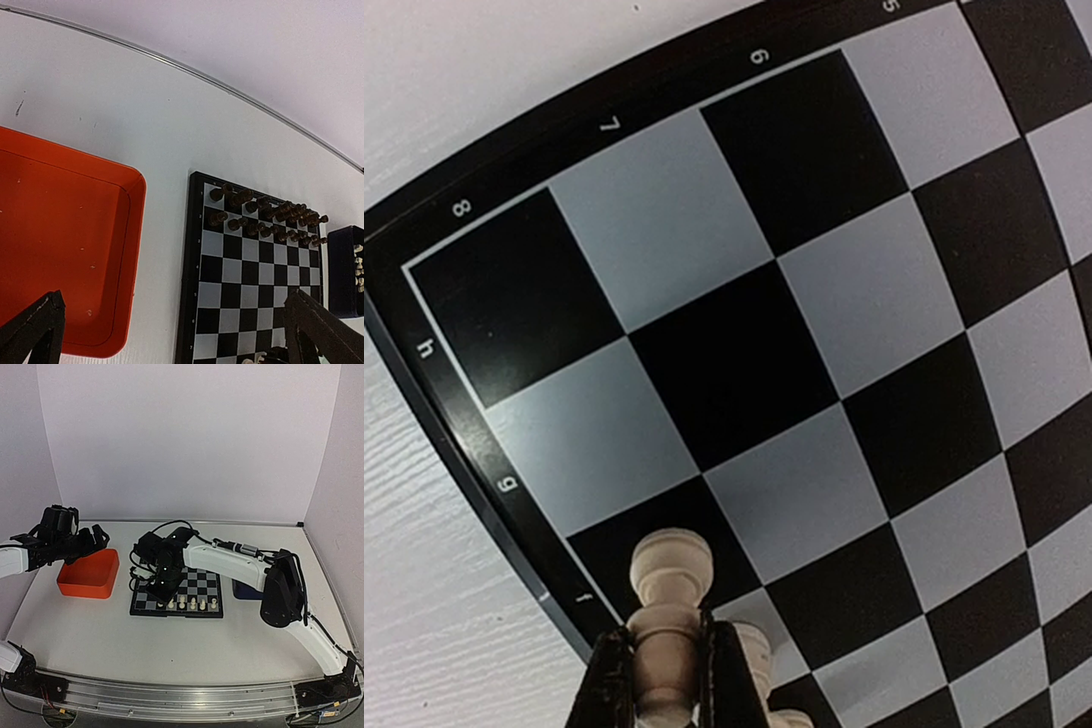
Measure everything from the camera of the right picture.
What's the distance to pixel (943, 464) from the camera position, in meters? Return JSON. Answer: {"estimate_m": 0.124}
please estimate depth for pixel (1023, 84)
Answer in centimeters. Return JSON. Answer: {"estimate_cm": 11.0}
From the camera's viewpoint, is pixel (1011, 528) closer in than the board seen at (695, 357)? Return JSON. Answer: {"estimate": false}
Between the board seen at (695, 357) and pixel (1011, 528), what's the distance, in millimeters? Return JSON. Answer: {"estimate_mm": 91}
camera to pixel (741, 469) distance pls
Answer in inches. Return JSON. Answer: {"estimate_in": 4.6}
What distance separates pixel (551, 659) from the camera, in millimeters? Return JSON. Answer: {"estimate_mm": 137}
